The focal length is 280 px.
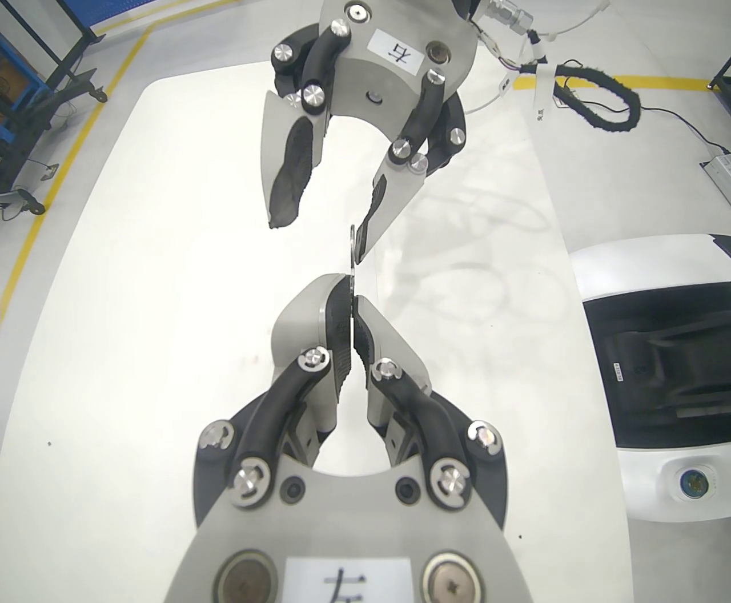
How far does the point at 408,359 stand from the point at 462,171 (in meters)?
0.30

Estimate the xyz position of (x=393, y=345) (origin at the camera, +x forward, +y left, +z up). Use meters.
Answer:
(0.096, -0.013, -0.015)

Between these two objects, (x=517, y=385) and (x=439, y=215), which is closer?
(x=517, y=385)

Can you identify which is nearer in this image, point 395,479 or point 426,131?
point 395,479

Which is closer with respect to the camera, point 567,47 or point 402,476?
point 402,476

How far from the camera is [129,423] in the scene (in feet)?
0.81

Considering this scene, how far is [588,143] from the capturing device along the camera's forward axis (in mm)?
1104

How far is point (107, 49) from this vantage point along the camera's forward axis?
209.4 centimetres

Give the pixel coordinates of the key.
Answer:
(352, 242)

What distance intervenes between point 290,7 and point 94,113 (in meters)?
1.61

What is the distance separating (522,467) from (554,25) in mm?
2350

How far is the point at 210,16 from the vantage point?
2.01 meters

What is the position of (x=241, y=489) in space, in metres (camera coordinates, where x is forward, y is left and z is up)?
(0.062, 0.027, -0.044)

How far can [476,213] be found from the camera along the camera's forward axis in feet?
0.96

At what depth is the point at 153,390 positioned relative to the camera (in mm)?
257

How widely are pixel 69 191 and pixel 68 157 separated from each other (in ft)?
1.13

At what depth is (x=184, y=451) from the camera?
235mm

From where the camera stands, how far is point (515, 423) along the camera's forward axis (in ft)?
0.72
